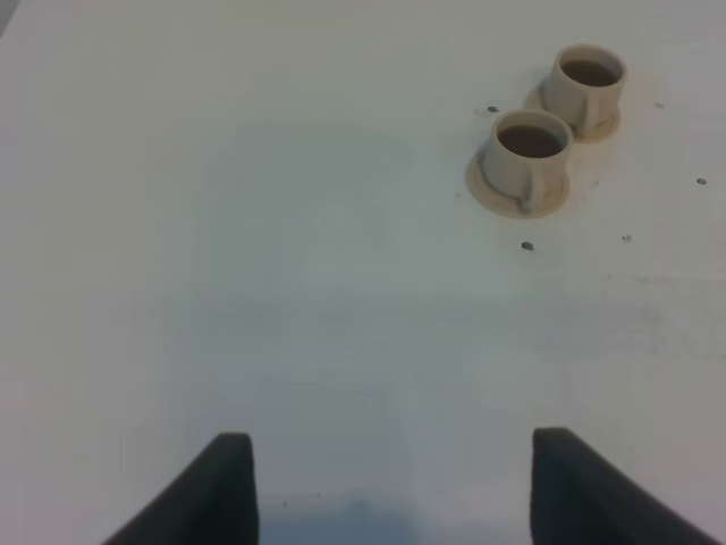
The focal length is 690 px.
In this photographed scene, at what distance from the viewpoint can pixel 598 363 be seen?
30.1 centimetres

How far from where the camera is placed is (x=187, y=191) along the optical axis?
13.45 inches

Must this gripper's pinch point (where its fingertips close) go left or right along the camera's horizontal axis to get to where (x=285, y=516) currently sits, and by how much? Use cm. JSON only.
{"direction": "left", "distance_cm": 3.4}

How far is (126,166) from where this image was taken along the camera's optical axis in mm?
349

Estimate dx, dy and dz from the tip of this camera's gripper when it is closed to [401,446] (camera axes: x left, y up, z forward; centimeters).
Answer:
(-0.9, -3.7, 14.9)

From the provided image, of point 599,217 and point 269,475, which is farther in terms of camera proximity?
point 599,217

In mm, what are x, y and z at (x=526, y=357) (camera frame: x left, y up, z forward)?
(-69, -35, 301)

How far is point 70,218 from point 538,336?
0.733 ft

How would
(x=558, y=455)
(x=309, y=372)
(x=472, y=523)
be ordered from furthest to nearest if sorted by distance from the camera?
(x=309, y=372), (x=472, y=523), (x=558, y=455)

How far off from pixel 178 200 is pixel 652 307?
0.758ft

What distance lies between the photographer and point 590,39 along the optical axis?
1.438ft

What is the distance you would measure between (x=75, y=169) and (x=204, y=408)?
15.0 cm

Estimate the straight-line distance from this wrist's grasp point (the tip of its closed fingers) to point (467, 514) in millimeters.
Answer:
152

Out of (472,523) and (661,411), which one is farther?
(661,411)

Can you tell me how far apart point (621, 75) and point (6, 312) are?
0.317m

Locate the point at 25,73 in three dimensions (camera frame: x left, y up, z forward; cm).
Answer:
(19.0, 11.3, 38.5)

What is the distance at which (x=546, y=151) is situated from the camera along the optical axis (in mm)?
342

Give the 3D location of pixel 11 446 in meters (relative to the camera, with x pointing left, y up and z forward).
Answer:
(0.135, -0.064, 0.262)

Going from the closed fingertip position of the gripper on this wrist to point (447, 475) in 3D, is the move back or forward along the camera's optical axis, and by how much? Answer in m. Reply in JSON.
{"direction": "forward", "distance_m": 0.144}

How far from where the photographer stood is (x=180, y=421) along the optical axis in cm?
27.2

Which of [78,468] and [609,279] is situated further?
[609,279]

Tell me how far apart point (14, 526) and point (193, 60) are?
10.40 inches

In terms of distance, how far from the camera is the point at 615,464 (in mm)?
275

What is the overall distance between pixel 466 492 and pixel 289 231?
145mm

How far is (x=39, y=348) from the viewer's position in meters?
0.287

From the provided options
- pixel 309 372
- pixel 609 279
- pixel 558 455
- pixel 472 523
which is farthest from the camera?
pixel 609 279

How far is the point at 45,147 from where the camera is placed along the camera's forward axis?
1.158 feet
